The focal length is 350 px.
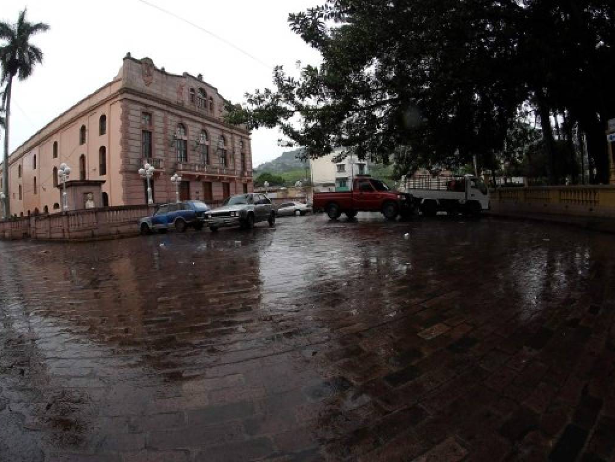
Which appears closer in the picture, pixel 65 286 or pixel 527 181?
pixel 65 286

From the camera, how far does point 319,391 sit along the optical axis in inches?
93.3

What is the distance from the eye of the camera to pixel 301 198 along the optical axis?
45.7 m

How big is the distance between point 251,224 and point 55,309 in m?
12.6

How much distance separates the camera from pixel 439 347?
299 centimetres

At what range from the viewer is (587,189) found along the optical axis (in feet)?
45.4

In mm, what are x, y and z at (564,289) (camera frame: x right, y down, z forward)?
(3229, 741, 4650)

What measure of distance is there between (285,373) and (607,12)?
15.9m

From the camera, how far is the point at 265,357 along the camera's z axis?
9.41 ft

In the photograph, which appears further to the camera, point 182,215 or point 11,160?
point 11,160

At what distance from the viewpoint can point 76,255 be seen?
11.0 meters

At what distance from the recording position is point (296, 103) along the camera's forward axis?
14288mm

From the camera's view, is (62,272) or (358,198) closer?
(62,272)

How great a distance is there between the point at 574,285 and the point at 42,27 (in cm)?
3811

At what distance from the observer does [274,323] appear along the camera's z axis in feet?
11.9

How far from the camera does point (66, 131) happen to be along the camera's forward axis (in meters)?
32.4

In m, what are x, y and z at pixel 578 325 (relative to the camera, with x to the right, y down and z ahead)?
(2.50, 0.88, 3.43)

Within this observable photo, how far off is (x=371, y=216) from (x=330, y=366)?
1913cm

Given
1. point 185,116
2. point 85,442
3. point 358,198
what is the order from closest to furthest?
point 85,442 < point 358,198 < point 185,116

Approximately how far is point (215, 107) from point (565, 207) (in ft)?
108

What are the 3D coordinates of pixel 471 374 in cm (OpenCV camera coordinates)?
(116, 102, 258)

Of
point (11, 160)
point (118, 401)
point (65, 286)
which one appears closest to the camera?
point (118, 401)

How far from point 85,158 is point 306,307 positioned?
1296 inches
